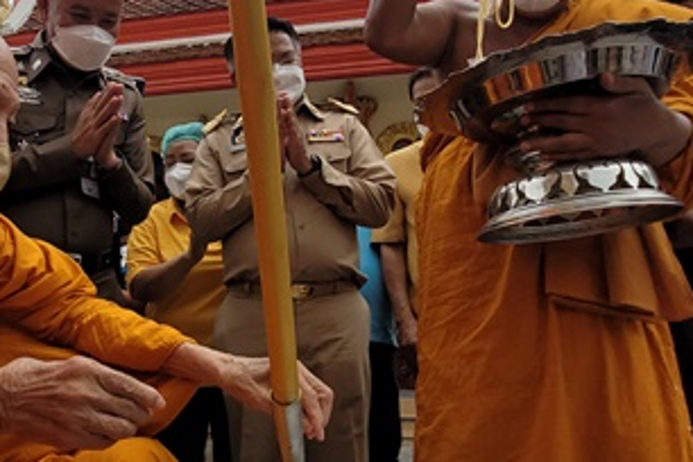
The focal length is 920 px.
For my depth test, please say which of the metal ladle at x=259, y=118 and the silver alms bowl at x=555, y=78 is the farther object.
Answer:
the silver alms bowl
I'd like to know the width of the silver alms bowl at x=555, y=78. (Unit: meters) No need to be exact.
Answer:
0.38 m
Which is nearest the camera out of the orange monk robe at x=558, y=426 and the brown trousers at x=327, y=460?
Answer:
the orange monk robe
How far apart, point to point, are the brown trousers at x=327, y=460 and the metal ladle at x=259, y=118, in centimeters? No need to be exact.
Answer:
133 cm
